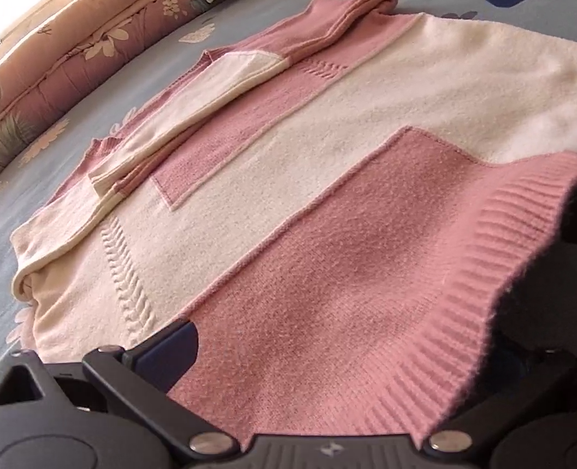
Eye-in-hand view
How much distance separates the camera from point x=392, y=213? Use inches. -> About 7.9 in from the camera.
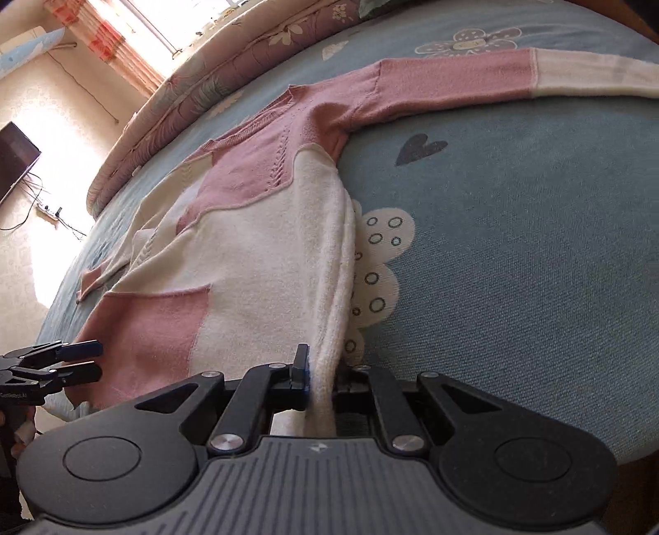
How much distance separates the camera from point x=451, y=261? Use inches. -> About 6.1 in from the camera.
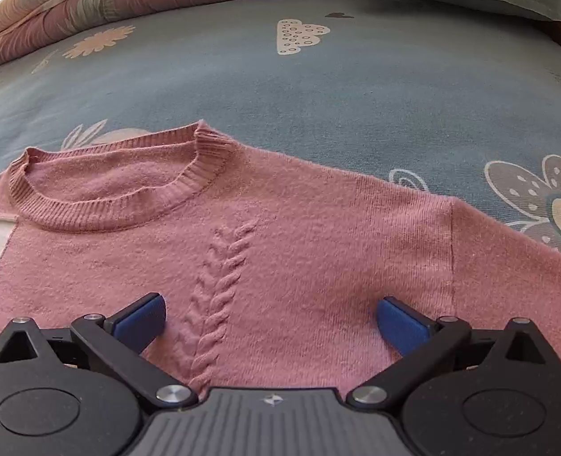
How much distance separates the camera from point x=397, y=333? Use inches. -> About 4.6 in from the camera.
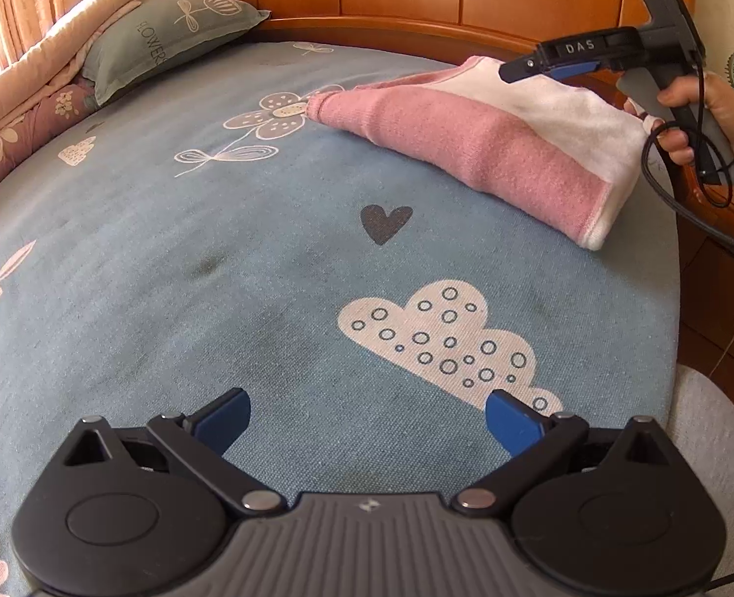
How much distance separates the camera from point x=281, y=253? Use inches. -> About 9.4 in from the camera.
